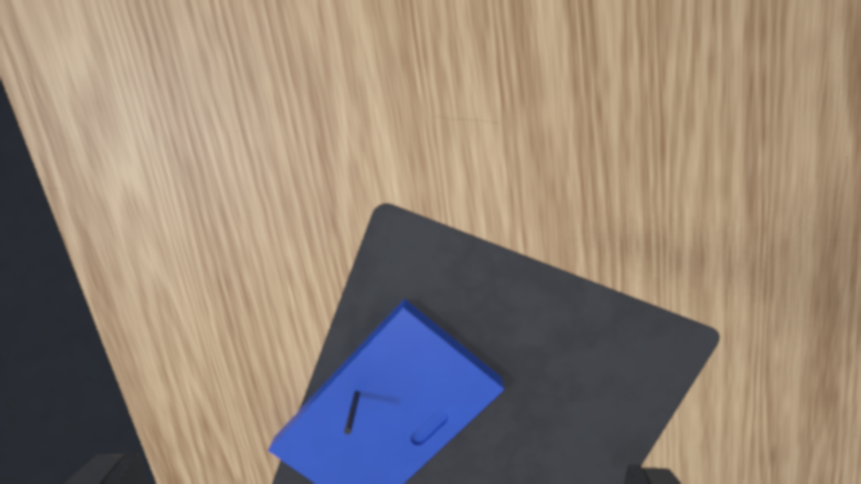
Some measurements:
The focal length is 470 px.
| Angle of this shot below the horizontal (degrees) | 74 deg |
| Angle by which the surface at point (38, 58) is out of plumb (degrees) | 90 deg |
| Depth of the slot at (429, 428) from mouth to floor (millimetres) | 4 millimeters |
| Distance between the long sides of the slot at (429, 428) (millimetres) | 10 millimeters |
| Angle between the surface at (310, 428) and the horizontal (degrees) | 0 deg |
